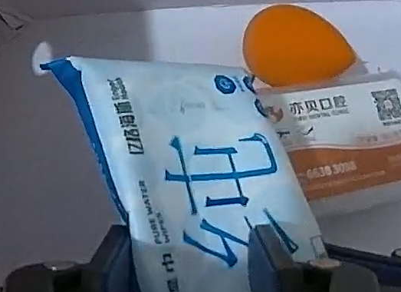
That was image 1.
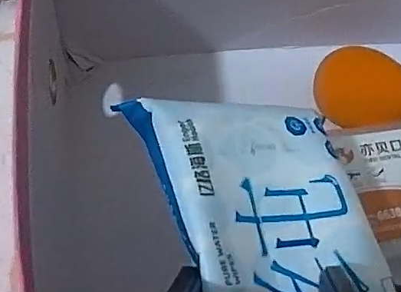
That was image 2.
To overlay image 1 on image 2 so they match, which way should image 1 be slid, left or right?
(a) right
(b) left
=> (a)
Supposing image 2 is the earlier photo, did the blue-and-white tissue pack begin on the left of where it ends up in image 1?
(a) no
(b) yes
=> (a)
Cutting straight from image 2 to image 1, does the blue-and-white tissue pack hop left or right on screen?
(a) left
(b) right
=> (a)
